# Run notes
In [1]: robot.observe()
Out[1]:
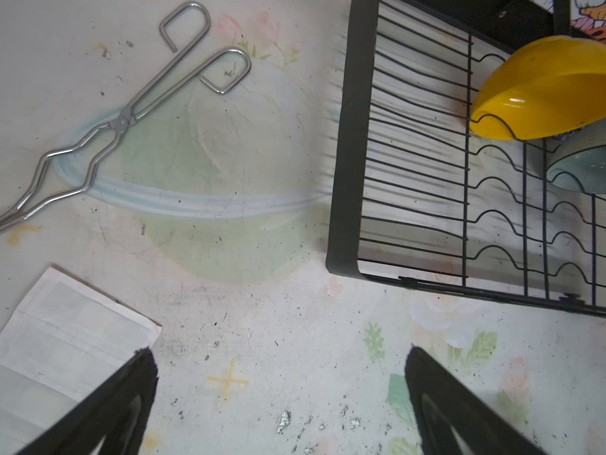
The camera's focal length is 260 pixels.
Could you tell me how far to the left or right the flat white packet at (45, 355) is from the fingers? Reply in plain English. 16.0 centimetres left to line up with the flat white packet at (45, 355).
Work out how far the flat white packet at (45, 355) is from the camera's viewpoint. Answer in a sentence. It's about 17.5 centimetres away.
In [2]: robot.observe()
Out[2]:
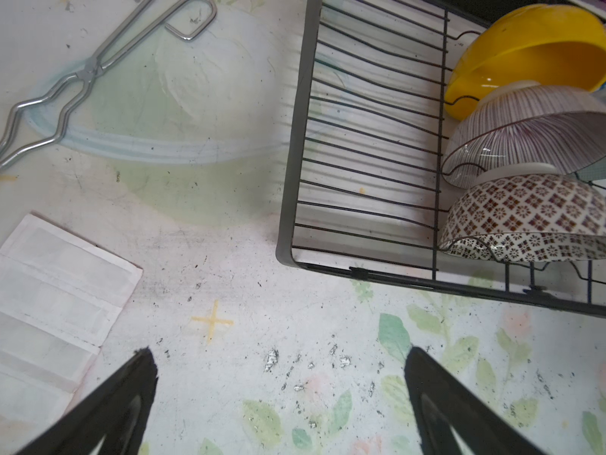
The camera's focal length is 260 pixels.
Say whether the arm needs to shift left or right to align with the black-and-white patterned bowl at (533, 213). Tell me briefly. Right for the black-and-white patterned bowl at (533, 213).
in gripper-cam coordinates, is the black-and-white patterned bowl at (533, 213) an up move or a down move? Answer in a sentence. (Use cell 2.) The gripper should go up.
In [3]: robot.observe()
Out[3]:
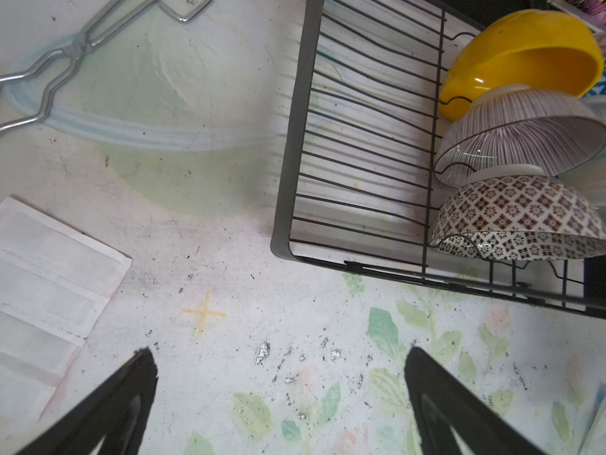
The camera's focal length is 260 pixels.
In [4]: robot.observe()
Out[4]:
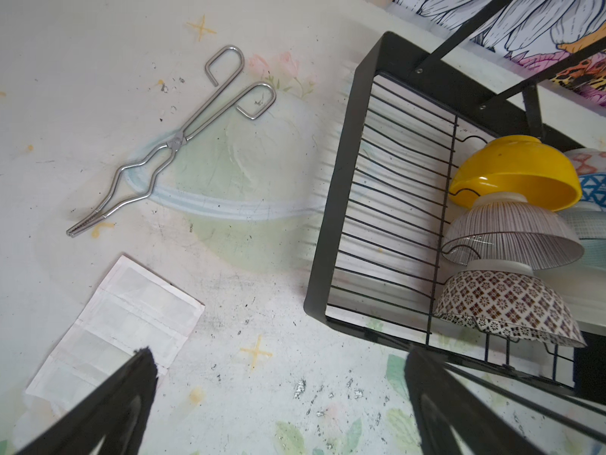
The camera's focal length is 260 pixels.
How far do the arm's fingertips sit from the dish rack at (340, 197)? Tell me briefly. Approximately 18.5 centimetres.
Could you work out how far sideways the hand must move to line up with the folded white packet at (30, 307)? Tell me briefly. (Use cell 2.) Probably 17.7 centimetres left.
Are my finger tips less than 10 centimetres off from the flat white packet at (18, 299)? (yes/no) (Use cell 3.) No
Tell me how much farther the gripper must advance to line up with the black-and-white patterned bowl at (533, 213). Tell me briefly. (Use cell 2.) Something like 9.5 centimetres.
